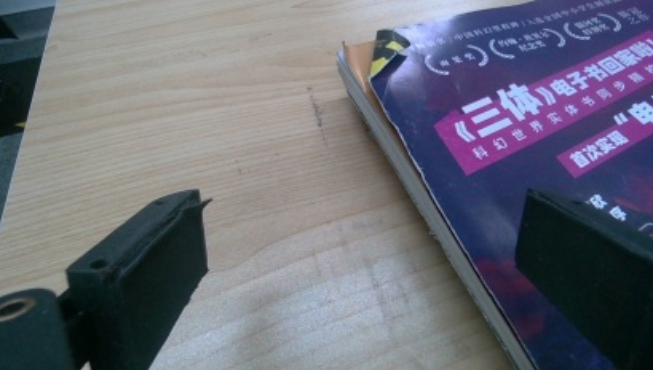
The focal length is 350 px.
Guess how far point (459, 72) is from the lens. Report lengths in centimetres. Answer in a sentence.
The range from the camera to point (459, 72) is 14.9 cm.
Out of point (334, 8) and point (237, 230), which one is the farther away? Answer in a sentence.
Out of point (334, 8) and point (237, 230), the one further from the camera is point (334, 8).
Work out how far point (613, 91) is from point (459, 72). Report lengths in centimetres. Answer in a sentence.
Measured in 3D, the distance from point (613, 91) to point (459, 72) is 6.5 cm.
Is distance camera to point (190, 351) smaller than 30 cm?
yes
Pick the farther one: point (597, 86) or point (326, 45). Answer in a sentence.
Between point (597, 86) and point (326, 45), the one lying at greater depth is point (326, 45).
